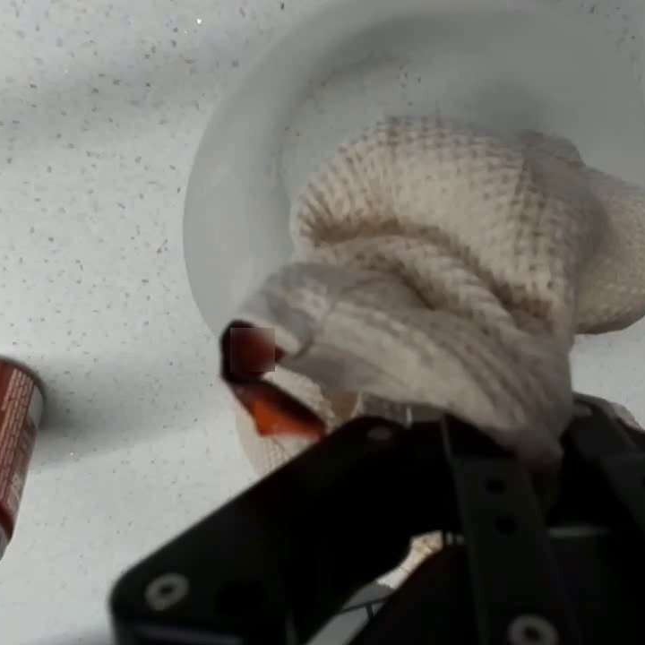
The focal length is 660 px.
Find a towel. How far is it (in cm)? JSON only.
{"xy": [481, 249], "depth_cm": 14.3}
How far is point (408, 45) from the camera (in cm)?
29.5
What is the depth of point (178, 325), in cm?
36.9
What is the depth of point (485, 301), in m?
0.136
